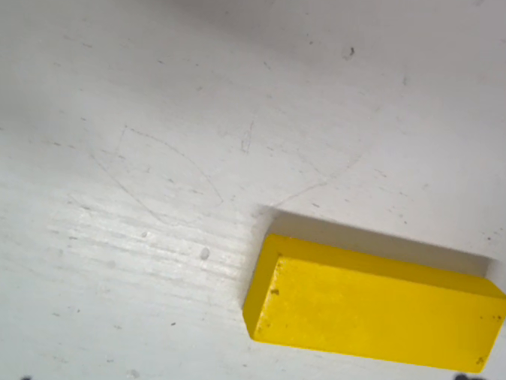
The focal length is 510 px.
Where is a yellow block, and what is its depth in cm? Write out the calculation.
Pixel: (331, 300)
Edges: (365, 357), (386, 258)
Size in the image = √((386 - 365)² + (357 - 258)²) = 101 px
True size ≈ 3.3 cm
Depth = focal length · true size / size in the image = 510 · 3.3 / 101 = 16.7 cm
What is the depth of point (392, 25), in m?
0.157
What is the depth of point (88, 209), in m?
0.153
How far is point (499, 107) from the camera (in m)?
0.172
